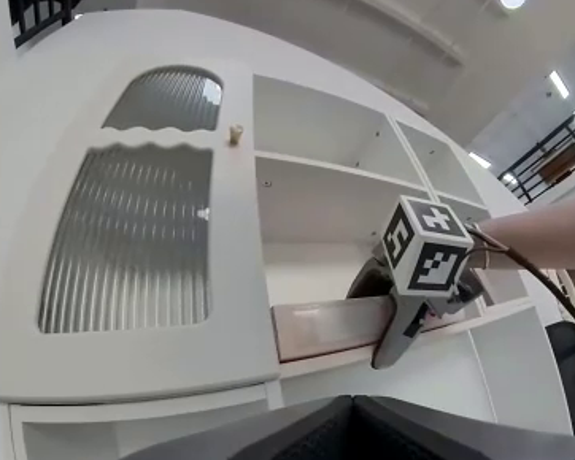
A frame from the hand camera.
Query: Does point [380, 337] lie farther from the camera than point [367, 100]? Return a boolean.
Result: false
Query: Need depth of point [164, 173] from the camera. Use inches. Digits only.
Result: 12.1
Query: Need depth of point [367, 389] from the camera. Use inches. Digits only.
Result: 16.5
Query: In terms of depth, which comes first from the camera: point [537, 126] or point [453, 276]?
Result: point [453, 276]
Query: Check: point [173, 92] nearer than 30 inches to camera? Return a boolean.
Result: true
Query: Work out how far point [367, 389] is from point [173, 92]. Use inches. Digits only.
Result: 27.2
Query: What's the distance between point [453, 276] and point [164, 173], in inches? Digits only.
Result: 14.0
